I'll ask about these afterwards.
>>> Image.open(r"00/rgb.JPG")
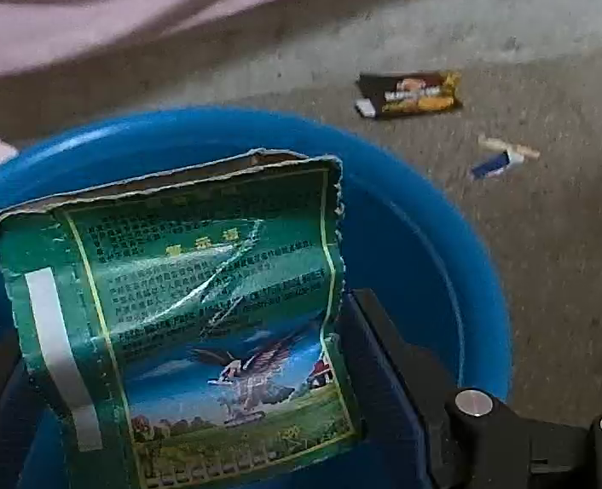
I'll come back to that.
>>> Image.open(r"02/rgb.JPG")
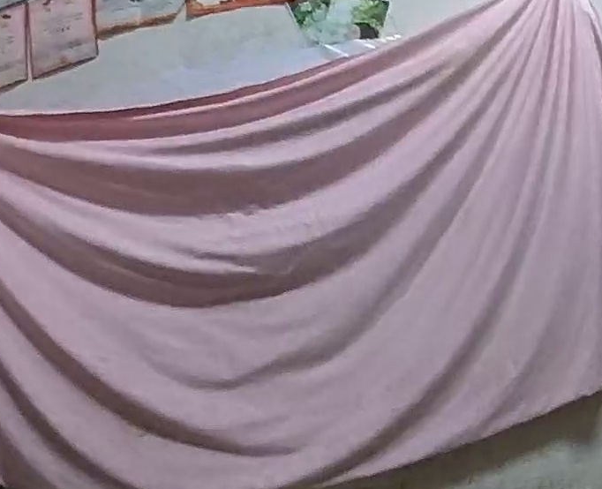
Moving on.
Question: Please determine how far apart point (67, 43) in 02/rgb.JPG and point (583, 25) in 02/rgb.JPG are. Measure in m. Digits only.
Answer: 1.378

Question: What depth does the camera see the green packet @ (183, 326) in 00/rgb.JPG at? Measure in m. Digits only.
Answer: 0.095

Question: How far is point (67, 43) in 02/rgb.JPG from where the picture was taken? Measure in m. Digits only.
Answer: 1.340

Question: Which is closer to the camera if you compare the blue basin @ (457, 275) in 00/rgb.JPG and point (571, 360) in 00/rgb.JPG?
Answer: blue basin @ (457, 275) in 00/rgb.JPG

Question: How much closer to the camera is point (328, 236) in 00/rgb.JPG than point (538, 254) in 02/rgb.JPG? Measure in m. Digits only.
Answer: 1.116

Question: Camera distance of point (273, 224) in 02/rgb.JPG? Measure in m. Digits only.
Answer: 1.249

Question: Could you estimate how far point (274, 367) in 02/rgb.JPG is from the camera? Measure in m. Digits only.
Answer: 1.214

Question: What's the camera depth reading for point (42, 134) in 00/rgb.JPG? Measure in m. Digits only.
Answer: 1.099

